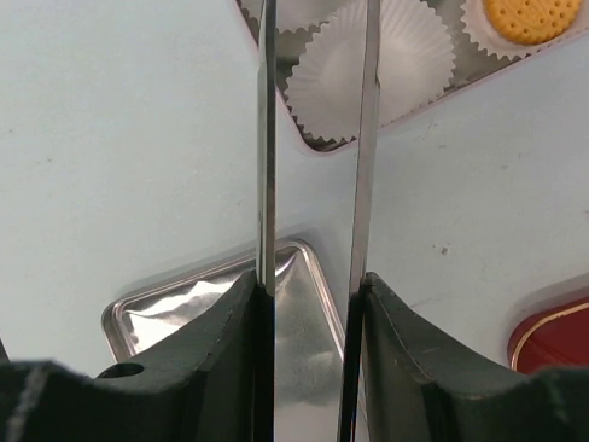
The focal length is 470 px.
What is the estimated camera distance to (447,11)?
0.738 ft

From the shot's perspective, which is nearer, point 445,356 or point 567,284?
point 445,356

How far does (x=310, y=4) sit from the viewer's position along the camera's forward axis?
0.218 metres

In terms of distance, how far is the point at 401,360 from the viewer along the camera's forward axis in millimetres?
80

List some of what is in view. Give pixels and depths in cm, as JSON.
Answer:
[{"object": "shiny lid", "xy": [184, 308], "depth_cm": 25.9}, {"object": "empty cup", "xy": [410, 56], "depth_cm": 23.2}]

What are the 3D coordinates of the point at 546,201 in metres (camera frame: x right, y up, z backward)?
(0.143, 0.011, -0.261)

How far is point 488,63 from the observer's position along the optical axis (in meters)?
0.225

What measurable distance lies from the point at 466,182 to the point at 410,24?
0.089 metres

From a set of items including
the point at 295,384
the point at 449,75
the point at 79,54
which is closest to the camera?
the point at 449,75

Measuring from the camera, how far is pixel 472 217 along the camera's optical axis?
261mm

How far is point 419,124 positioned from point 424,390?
8.34 inches

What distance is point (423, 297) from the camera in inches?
10.49

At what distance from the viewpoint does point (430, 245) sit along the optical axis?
0.262 metres

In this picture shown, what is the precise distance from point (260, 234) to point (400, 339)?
16.7 centimetres

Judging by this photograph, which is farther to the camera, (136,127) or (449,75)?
(136,127)

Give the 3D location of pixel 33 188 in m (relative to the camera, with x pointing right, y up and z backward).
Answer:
(-0.136, 0.017, -0.251)

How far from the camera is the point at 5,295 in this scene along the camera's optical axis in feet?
0.845

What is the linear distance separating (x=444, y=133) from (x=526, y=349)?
135mm
